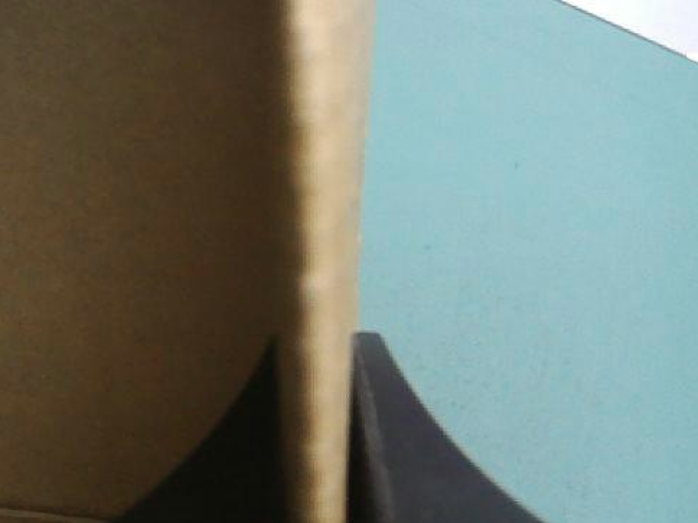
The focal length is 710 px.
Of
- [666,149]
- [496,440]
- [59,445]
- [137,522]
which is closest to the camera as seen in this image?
[137,522]

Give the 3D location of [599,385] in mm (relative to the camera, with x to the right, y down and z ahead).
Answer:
(148, 73, 442)

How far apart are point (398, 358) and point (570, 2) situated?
286 mm

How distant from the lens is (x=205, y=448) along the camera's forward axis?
85 mm

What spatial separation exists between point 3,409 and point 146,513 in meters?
0.124

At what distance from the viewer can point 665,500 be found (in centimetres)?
43.9

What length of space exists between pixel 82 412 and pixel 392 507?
12.2 centimetres

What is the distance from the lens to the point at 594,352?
1.463 feet

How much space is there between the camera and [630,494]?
0.432 m

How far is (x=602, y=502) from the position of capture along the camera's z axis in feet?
1.395

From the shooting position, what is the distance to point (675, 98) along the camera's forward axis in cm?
51.3

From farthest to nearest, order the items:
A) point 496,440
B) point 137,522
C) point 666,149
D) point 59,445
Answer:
point 666,149
point 496,440
point 59,445
point 137,522

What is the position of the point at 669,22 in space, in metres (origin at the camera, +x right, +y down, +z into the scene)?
(0.235, -0.176, 0.524)

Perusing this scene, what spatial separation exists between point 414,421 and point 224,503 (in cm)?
2.9

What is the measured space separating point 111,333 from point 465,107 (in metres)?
0.338

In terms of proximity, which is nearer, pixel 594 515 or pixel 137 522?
pixel 137 522

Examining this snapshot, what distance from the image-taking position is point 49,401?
0.174 meters

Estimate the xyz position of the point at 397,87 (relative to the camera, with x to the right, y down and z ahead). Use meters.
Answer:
(0.031, -0.110, 0.444)

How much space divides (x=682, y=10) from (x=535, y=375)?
30.5cm

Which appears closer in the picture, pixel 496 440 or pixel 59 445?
pixel 59 445

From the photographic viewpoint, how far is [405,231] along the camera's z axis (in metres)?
0.423

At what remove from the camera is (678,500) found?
441 mm

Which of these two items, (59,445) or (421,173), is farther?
(421,173)
